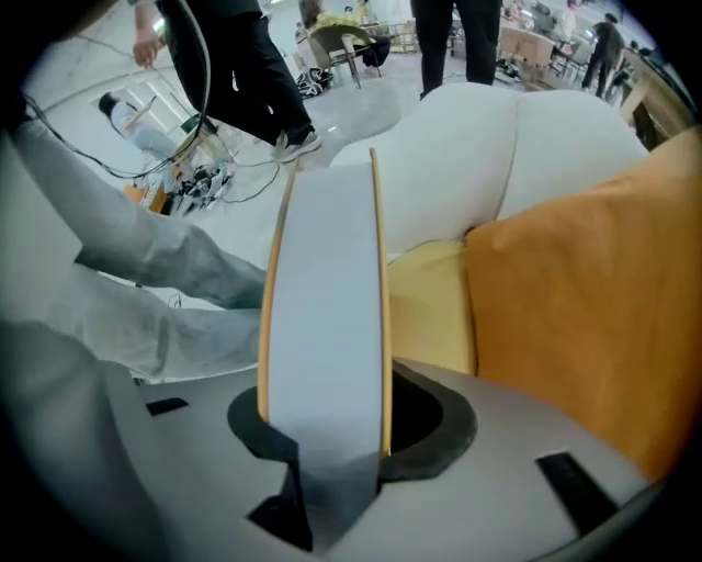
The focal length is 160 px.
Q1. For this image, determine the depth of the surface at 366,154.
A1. The surface at 366,154 sits about 0.232 m away.

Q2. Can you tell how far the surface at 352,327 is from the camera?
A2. Around 0.068 m.

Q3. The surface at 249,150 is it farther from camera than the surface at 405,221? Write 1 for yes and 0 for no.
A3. 1

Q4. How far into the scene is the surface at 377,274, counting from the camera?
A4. Somewhere near 0.076 m.

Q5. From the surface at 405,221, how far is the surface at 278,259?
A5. About 0.217 m.

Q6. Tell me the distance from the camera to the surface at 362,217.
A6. 0.086 m from the camera.

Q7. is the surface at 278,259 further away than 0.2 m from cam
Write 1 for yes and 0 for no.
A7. 0

